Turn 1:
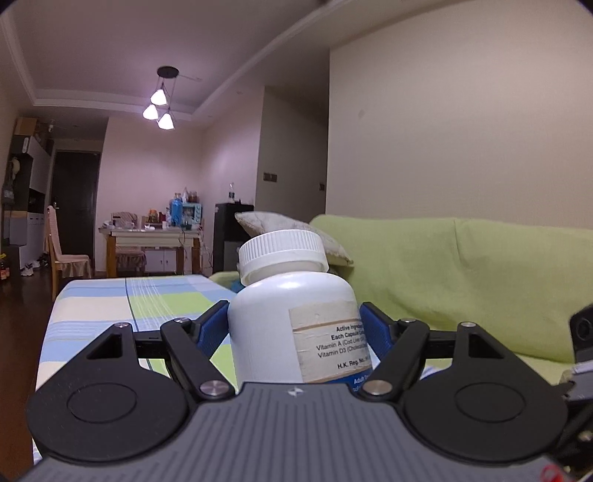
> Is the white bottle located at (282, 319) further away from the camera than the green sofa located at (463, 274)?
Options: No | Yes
No
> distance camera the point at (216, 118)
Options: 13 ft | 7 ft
13 ft
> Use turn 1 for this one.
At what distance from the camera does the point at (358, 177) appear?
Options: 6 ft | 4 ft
6 ft
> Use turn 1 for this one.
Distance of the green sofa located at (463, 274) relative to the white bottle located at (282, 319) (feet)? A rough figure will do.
4 ft
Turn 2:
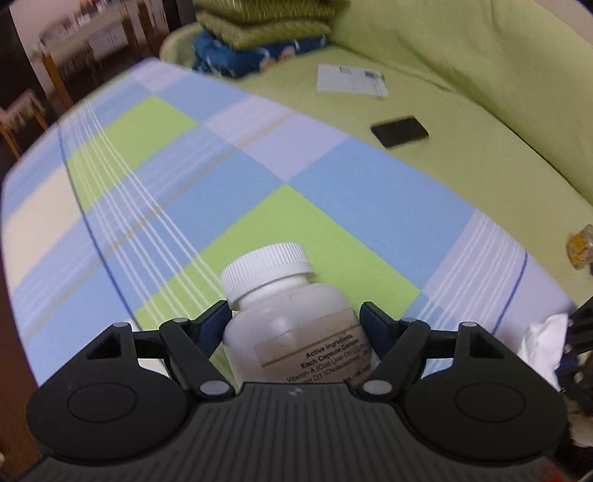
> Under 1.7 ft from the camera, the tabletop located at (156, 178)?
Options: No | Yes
Yes
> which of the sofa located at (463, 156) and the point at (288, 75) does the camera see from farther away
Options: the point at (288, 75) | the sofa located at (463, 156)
the point at (288, 75)
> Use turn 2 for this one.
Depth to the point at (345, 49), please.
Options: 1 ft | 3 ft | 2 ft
3 ft
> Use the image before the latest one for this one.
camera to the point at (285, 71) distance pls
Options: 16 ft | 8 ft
8 ft
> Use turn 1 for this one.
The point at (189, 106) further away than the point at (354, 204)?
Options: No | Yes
Yes
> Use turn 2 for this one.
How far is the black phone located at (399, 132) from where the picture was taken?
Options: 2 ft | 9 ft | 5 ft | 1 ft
2 ft
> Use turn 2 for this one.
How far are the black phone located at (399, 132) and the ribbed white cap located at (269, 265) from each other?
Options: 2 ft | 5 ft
2 ft
